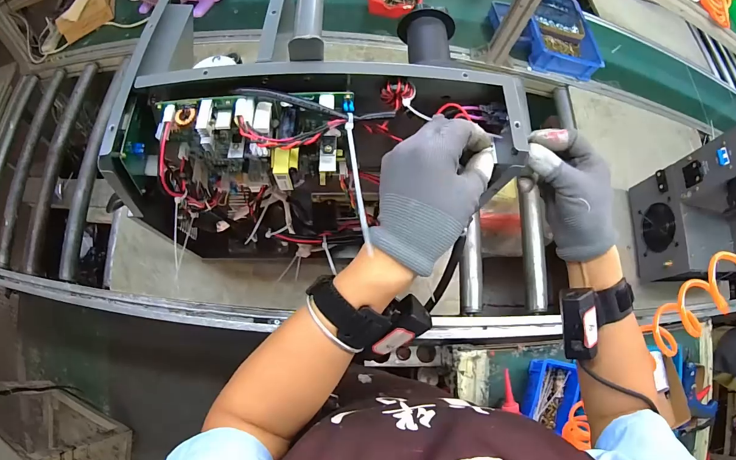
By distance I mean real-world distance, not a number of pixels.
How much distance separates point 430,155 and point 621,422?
0.307 m

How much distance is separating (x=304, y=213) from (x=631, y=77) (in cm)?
108.9

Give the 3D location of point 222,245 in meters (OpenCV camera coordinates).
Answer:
(-0.257, 0.027, 0.622)

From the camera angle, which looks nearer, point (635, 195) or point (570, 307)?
point (570, 307)

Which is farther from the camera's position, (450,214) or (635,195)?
(635,195)

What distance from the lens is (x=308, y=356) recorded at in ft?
0.922

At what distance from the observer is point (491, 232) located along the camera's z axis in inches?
33.32

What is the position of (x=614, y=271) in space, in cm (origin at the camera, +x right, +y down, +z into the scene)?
(23.6, 4.0, 30.3)

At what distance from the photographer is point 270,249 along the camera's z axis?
0.633m

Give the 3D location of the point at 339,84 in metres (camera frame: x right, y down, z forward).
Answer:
(-0.027, -0.127, 0.311)

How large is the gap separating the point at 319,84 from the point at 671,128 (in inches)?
47.04

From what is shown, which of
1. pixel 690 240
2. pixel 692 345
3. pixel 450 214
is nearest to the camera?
pixel 450 214

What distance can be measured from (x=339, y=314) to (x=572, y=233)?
0.219 meters

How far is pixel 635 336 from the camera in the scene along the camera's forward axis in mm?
300

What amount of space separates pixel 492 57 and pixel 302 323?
802mm

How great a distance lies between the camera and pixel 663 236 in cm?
64.3

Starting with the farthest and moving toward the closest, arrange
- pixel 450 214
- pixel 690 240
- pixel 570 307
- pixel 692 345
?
pixel 692 345
pixel 690 240
pixel 570 307
pixel 450 214

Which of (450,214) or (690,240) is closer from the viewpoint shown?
(450,214)

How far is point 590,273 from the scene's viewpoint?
0.311 metres

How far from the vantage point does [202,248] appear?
24.52 inches

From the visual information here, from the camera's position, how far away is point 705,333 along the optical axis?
673 mm

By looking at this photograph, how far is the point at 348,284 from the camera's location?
10.81 inches

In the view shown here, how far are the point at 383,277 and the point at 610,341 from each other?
23.9cm
